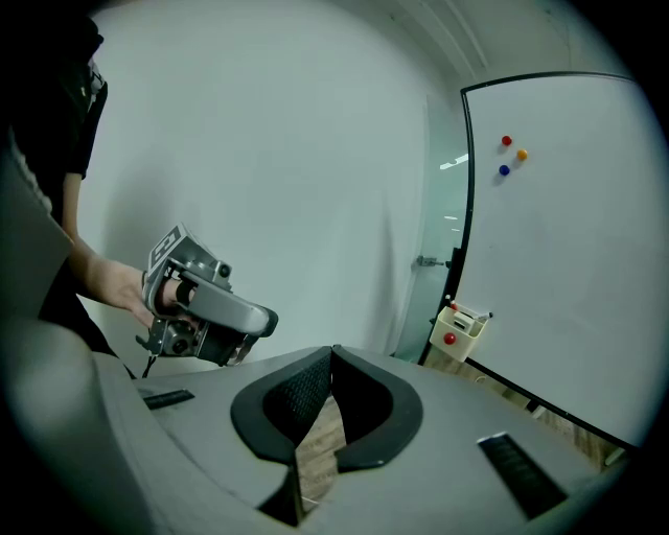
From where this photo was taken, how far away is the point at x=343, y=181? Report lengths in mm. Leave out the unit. 657
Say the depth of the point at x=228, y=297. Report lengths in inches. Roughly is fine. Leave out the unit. 5
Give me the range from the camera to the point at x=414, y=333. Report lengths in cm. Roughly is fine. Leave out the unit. 128
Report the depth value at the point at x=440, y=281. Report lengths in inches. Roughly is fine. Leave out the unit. 44
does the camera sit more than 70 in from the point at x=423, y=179 No
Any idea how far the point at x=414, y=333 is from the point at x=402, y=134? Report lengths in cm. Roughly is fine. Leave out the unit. 155
